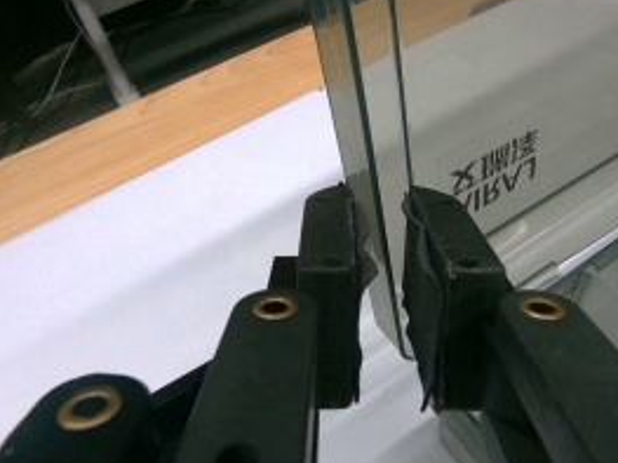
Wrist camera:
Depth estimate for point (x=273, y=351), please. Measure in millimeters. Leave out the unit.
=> 68
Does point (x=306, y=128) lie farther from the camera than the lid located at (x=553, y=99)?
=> yep
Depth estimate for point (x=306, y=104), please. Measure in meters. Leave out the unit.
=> 0.260
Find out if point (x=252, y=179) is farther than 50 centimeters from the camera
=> nope
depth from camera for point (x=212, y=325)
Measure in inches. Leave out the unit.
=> 7.1
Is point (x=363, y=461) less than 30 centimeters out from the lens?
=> yep
